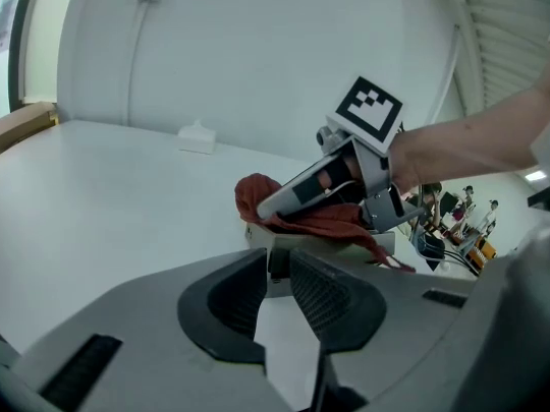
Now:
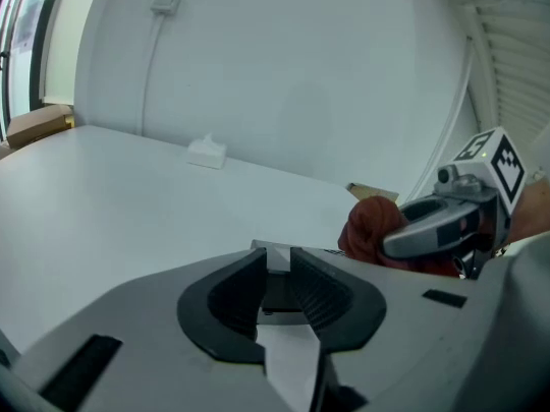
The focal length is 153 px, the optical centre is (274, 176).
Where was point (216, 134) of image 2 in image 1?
[205, 119]
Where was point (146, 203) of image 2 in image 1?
[140, 190]
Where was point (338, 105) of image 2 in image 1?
[326, 88]
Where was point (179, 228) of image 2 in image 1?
[176, 211]
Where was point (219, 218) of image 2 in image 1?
[215, 199]
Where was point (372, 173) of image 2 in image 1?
hidden
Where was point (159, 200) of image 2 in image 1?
[153, 187]
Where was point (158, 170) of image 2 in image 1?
[149, 158]
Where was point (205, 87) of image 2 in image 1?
[191, 73]
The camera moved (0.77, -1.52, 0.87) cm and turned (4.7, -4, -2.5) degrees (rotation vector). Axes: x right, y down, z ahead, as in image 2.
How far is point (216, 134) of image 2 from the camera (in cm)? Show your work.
Match in image 1: (205, 119)
Lens distortion: too large to triangulate
Depth ≈ 54.9 cm
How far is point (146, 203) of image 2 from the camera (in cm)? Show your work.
Match in image 1: (140, 190)
Lens distortion: too large to triangulate
Depth ≈ 22.5 cm
